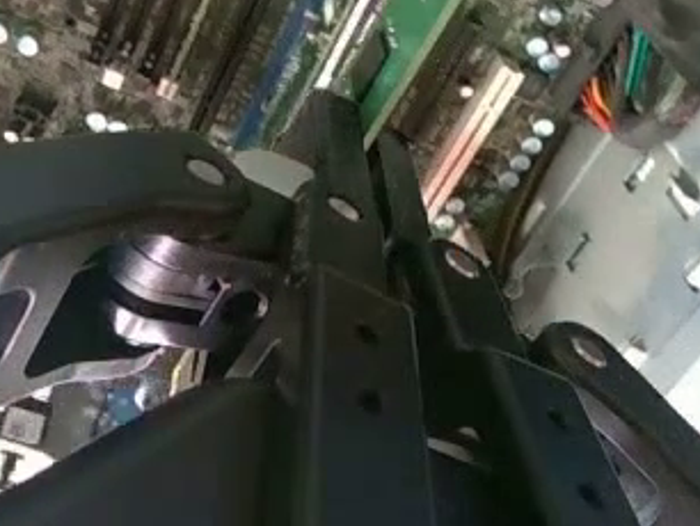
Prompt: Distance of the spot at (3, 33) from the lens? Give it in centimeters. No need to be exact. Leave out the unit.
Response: 34

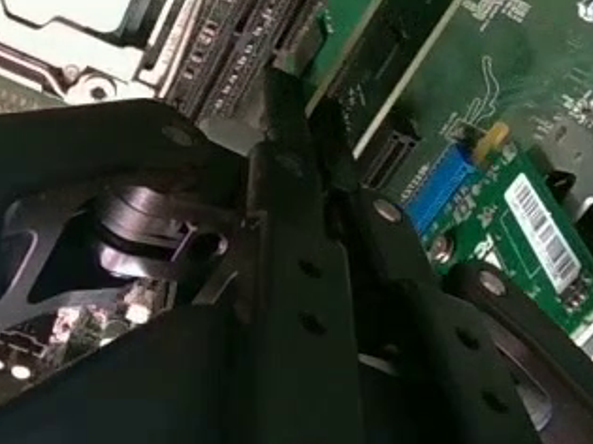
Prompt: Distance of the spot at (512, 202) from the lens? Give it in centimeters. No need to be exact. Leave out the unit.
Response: 17

